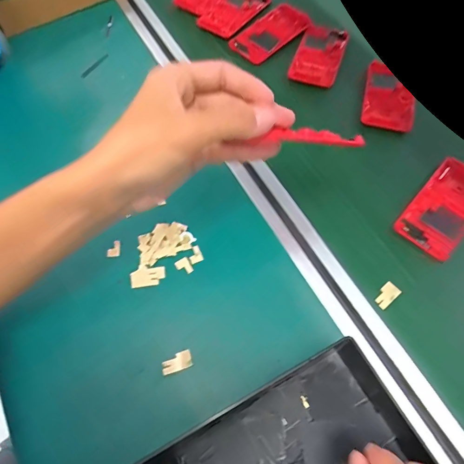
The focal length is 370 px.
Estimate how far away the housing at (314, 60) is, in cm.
52.2
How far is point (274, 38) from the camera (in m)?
0.539
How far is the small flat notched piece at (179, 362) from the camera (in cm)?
33.9
